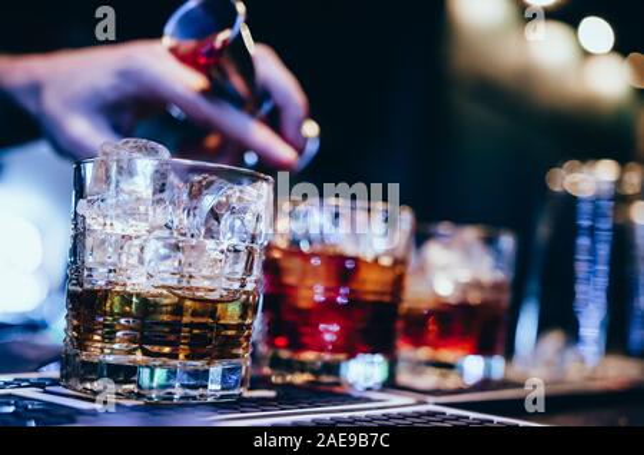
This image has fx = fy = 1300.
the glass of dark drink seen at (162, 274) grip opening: 7.6 centimetres.
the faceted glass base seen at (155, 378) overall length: 7.4 centimetres.
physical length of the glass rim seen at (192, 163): 8.2 centimetres.
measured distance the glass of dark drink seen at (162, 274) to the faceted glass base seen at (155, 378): 4.1 centimetres.
